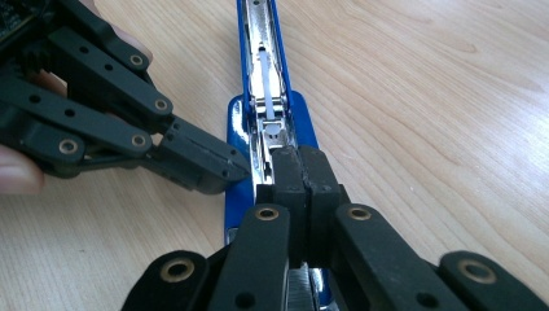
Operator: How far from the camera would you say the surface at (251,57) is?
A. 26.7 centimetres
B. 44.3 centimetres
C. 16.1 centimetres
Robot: C. 16.1 centimetres
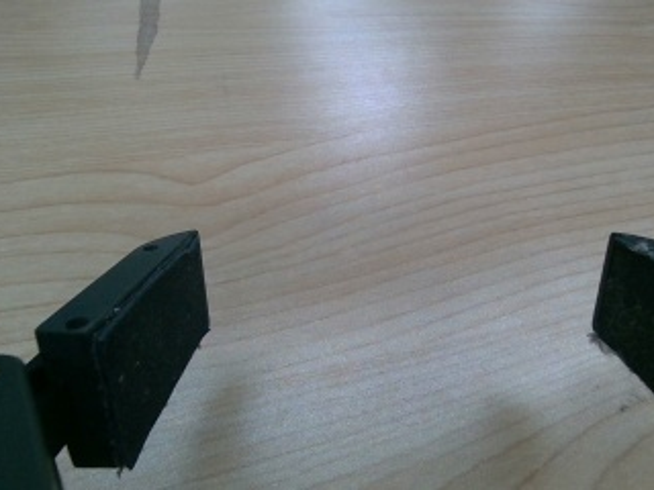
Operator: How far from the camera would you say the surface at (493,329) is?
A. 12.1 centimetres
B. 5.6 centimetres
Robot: A. 12.1 centimetres
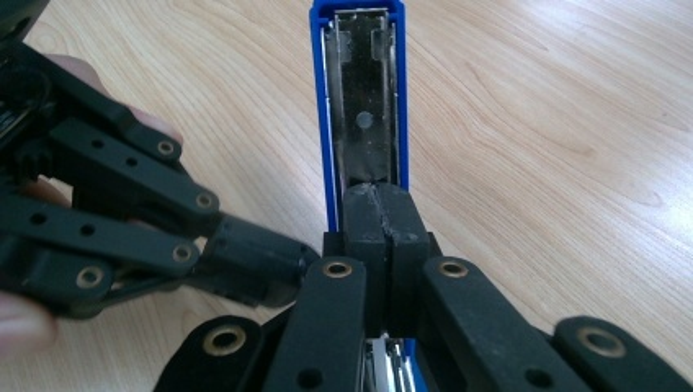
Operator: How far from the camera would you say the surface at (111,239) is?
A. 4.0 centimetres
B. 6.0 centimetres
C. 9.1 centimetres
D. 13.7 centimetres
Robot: C. 9.1 centimetres
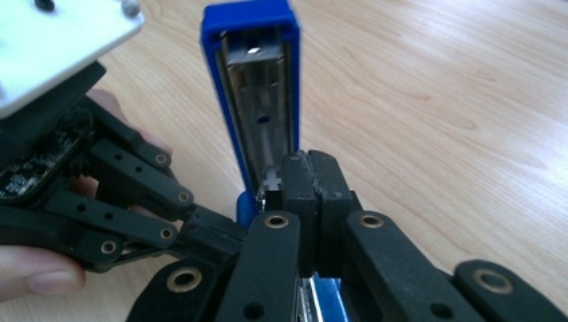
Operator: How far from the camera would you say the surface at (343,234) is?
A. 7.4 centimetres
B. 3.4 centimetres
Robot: A. 7.4 centimetres
